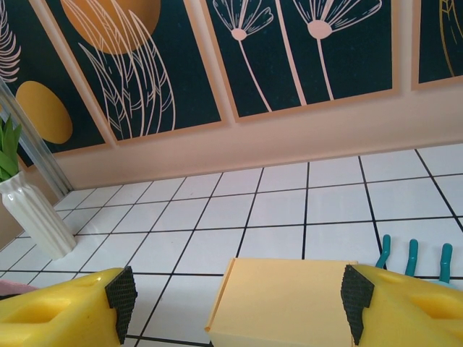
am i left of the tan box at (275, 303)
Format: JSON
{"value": true}

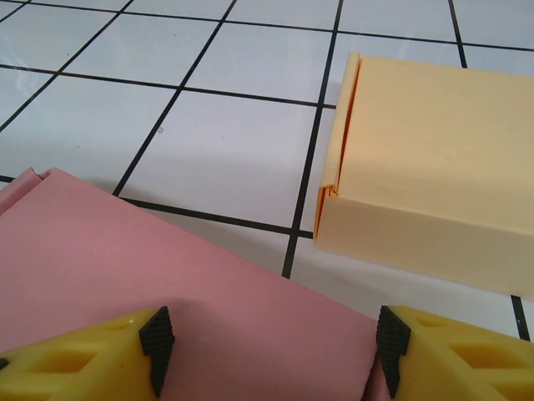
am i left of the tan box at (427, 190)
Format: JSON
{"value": true}

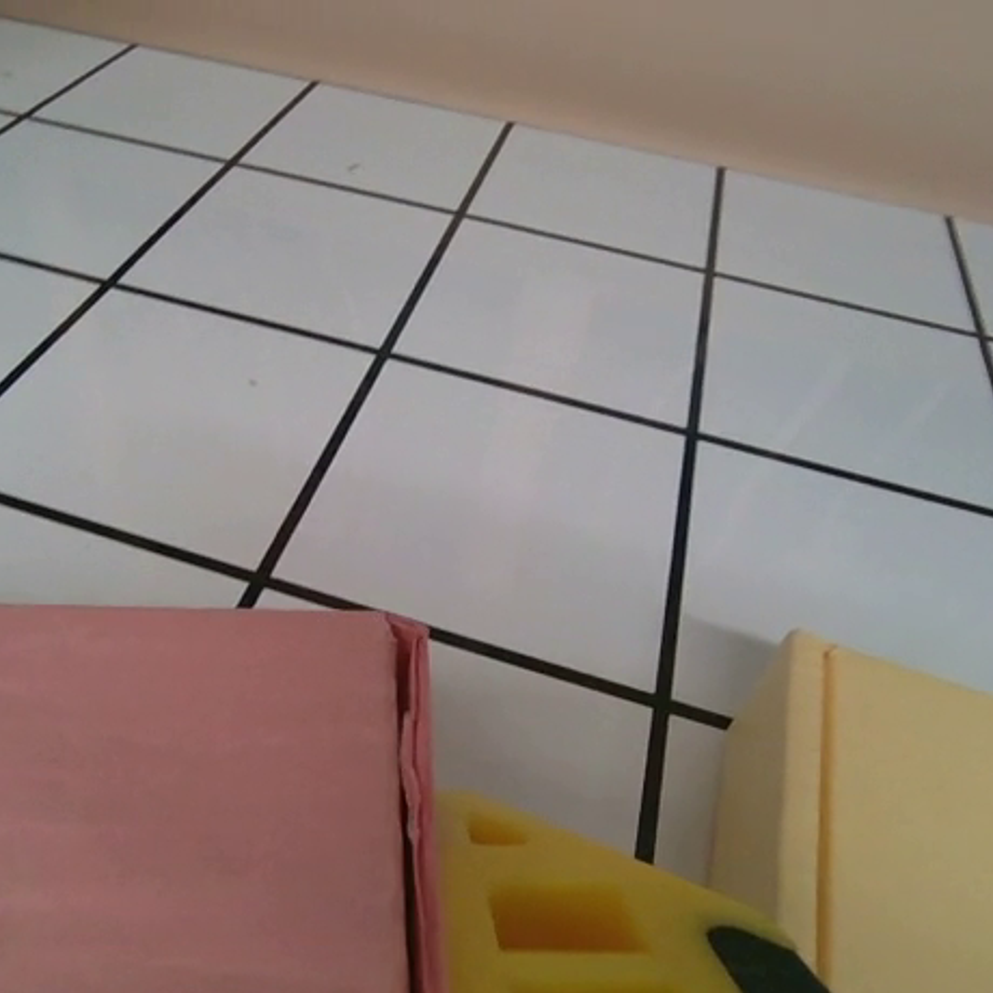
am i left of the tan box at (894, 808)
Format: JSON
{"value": true}

